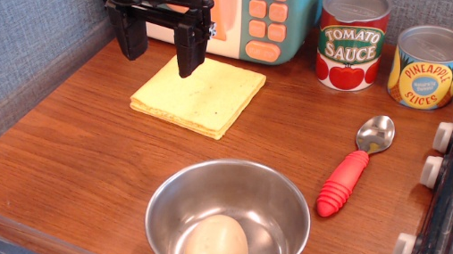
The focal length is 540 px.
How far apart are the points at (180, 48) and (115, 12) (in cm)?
6.2
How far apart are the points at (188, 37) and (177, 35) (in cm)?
1.0
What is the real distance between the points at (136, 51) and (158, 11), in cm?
5.1
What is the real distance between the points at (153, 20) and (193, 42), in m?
0.04
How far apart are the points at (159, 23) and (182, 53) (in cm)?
3.1
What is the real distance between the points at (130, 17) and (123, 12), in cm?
0.8
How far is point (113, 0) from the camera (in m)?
0.43
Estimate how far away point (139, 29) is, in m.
0.46
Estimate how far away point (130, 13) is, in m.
0.43
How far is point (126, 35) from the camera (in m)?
0.44
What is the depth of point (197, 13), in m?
0.41
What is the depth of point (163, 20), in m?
0.42
